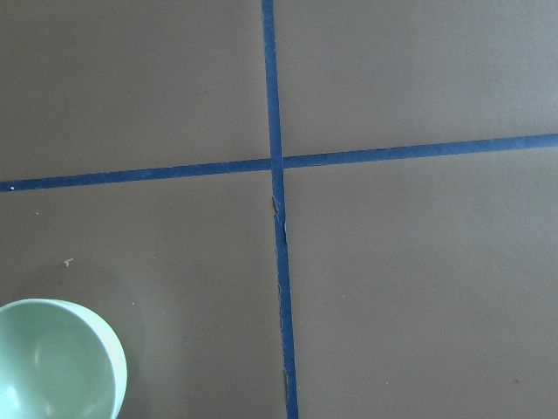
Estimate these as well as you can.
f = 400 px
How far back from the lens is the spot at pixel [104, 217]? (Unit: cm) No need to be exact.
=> 37 cm
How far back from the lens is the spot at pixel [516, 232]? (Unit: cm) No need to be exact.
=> 33 cm
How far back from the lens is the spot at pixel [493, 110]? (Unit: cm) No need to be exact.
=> 33 cm
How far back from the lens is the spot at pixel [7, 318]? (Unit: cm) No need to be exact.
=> 33 cm
